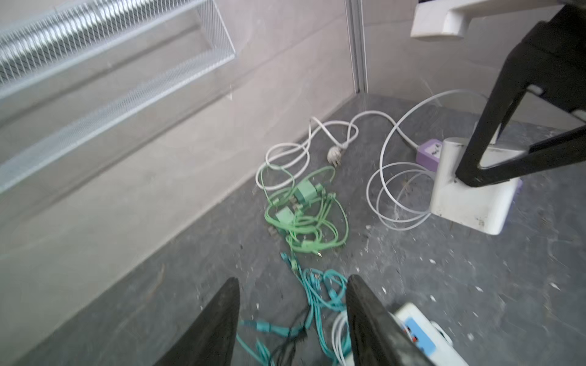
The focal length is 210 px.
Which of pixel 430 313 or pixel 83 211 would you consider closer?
pixel 430 313

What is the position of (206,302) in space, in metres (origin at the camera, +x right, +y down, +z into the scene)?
(-0.163, 0.228, 0.385)

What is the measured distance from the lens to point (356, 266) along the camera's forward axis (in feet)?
1.129

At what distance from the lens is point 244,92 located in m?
0.532

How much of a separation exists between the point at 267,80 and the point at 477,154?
1.683ft

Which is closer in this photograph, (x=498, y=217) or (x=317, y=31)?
(x=498, y=217)

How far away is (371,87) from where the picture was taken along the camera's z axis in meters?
0.747

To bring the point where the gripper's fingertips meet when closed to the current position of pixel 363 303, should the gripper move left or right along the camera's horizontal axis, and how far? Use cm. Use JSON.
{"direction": "right", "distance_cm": 2.6}

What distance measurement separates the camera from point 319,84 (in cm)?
66.2

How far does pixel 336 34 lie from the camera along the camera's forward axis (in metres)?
0.630

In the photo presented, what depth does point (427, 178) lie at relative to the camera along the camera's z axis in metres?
0.410

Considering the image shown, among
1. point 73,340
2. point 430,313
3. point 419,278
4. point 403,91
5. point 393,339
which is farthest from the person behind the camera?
point 403,91

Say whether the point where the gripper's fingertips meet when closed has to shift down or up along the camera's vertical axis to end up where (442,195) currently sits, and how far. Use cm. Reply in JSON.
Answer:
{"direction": "up", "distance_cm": 3.4}

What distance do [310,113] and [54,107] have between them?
0.578 m

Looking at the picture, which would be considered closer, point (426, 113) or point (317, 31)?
point (426, 113)

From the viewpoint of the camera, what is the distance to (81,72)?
35.4 cm

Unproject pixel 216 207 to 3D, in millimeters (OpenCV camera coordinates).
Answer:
(-209, 87, 558)

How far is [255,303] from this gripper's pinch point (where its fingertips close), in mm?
315

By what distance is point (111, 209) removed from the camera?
1.498ft

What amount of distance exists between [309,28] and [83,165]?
0.609 meters

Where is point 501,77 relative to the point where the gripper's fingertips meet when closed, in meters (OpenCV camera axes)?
(0.117, -0.101, 0.020)

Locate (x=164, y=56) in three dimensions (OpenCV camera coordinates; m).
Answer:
(-0.259, -0.219, 0.411)

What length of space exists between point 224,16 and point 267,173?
35.6 cm

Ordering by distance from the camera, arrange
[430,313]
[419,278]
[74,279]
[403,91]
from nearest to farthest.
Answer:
[430,313] → [419,278] → [74,279] → [403,91]

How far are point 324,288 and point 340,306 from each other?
34 millimetres

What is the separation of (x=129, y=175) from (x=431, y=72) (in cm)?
80.0

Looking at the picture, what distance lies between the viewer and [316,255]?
0.380 m
